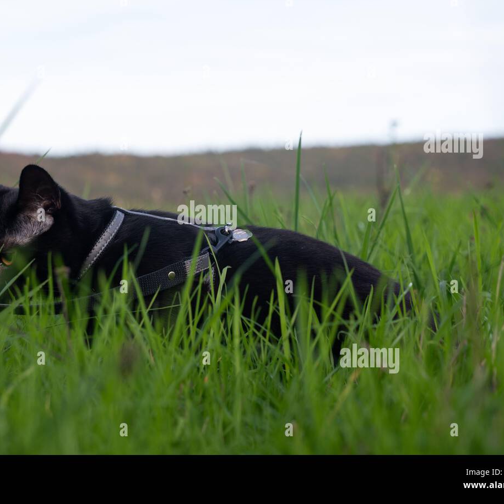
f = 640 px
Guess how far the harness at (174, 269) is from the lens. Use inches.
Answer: 23.2
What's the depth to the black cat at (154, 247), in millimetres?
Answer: 628
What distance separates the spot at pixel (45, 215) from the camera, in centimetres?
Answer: 66.1
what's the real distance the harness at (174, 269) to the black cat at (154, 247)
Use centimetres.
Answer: 4.9
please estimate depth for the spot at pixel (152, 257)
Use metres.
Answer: 0.619
